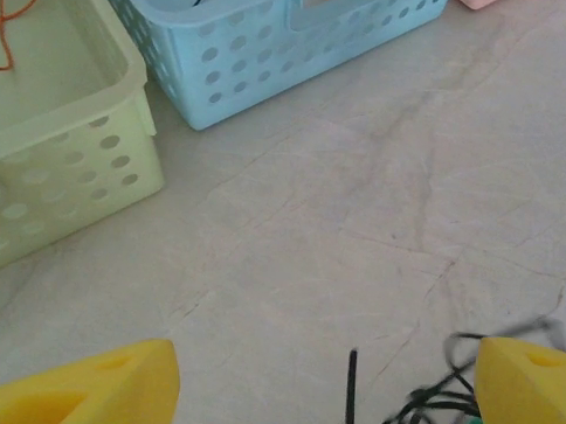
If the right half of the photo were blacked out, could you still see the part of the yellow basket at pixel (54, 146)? yes
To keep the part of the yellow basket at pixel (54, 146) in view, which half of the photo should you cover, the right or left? right
